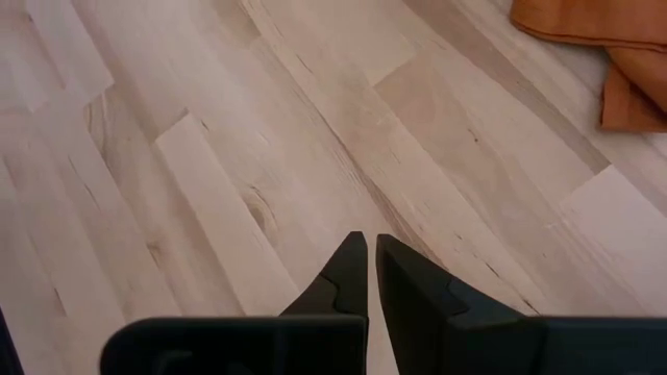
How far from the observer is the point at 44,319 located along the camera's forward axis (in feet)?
0.970

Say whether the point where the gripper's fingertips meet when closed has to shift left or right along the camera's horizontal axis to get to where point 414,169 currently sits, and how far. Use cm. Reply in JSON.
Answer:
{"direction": "right", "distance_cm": 5.4}

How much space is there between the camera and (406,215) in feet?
0.839

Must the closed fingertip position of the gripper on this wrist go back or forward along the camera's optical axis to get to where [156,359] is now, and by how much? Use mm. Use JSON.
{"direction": "back", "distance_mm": 73}

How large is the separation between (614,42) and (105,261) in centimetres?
43.2

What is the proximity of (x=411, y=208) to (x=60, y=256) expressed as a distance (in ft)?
1.031

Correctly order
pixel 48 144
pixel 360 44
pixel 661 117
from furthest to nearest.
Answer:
pixel 48 144, pixel 360 44, pixel 661 117

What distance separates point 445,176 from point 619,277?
0.430ft

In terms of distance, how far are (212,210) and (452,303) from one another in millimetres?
254

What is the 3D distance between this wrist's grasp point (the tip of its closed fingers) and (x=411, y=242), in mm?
152

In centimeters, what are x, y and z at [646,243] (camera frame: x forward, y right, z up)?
(22.4, 21.3, -3.6)

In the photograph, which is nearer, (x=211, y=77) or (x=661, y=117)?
(x=661, y=117)

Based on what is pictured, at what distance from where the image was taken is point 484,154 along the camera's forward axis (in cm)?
25.3

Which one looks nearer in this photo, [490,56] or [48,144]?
[490,56]

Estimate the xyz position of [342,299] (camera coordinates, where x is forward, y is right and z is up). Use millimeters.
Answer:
(64, 2, -21)

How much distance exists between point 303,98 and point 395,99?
7.7 centimetres

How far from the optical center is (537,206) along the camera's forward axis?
0.240m

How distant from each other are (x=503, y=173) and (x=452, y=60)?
9.9cm

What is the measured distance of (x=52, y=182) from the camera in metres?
0.320

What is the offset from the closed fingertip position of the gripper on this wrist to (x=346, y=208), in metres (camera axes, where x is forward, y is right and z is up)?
(0.156, 0.002, 0.004)

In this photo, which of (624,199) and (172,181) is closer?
(624,199)

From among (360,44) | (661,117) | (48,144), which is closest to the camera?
(661,117)

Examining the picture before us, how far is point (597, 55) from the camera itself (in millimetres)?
248

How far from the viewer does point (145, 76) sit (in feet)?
1.057

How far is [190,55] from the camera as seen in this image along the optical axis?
12.47 inches

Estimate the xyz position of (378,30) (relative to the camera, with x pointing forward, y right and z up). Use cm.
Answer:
(28.6, 4.1, 13.6)

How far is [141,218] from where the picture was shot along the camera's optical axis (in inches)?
11.65
